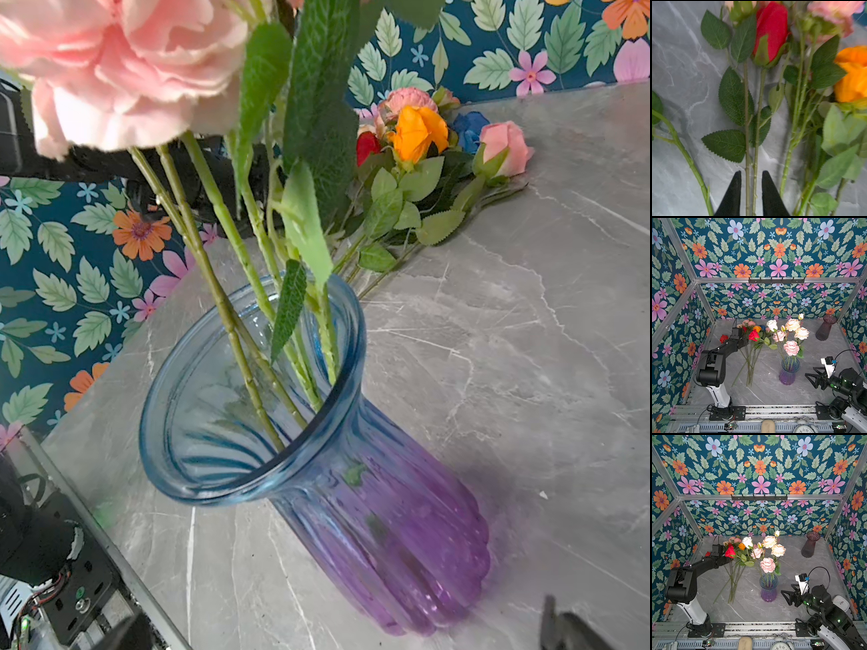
<question>how far to the heavy pink bloom @ column 120, row 62 from the fingertips
In inches, please. Format: JSON</question>
<answer>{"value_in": 5.0}</answer>
